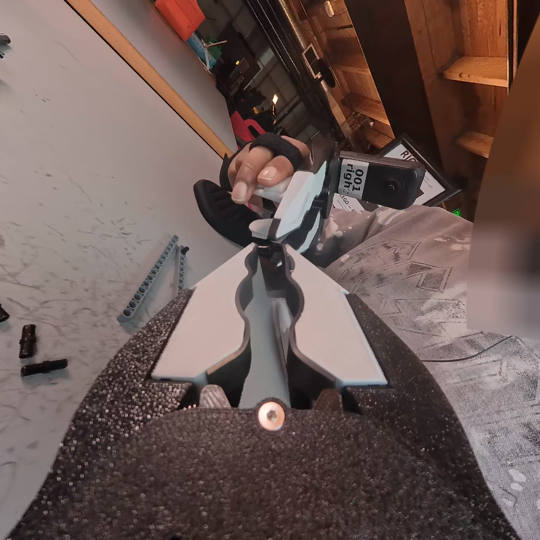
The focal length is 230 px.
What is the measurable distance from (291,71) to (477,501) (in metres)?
6.41

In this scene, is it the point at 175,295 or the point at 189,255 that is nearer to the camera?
the point at 175,295

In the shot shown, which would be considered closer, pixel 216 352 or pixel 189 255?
pixel 216 352

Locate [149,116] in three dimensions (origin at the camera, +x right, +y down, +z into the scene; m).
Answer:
(-0.215, -0.275, 0.405)

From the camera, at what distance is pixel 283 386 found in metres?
0.26

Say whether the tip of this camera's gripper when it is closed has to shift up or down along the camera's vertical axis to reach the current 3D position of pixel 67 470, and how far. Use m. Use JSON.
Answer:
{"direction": "down", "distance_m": 0.055}

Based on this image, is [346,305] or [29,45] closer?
[346,305]

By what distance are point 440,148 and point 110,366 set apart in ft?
16.97

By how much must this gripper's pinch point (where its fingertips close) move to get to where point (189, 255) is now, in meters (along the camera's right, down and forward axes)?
(-0.093, -0.002, 0.108)

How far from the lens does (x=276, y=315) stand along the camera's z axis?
33.0cm

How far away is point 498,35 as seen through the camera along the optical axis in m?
2.62

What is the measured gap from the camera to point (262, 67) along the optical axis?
15.218 feet

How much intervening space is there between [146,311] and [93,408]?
131 millimetres

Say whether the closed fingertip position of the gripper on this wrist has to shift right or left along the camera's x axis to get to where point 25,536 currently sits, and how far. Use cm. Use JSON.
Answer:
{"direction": "left", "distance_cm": 4.2}

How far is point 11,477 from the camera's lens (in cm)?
8.9

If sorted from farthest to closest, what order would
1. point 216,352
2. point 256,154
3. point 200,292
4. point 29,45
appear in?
point 29,45 > point 256,154 > point 200,292 > point 216,352

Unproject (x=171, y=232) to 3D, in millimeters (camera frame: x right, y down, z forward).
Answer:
(-113, -43, 259)

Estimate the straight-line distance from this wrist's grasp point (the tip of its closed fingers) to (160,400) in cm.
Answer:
11.0

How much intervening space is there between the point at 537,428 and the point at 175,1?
3.02 m

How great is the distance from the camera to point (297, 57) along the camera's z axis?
4.72 m

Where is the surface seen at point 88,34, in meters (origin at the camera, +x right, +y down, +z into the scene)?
(-0.321, -0.417, 0.400)

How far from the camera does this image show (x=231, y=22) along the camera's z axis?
3.98 metres

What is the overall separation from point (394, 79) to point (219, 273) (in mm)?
4793

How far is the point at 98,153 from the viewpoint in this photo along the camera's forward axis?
0.24 meters

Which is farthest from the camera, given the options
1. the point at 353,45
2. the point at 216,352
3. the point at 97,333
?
the point at 353,45

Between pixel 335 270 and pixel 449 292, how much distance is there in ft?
0.49

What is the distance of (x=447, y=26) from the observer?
2933 mm
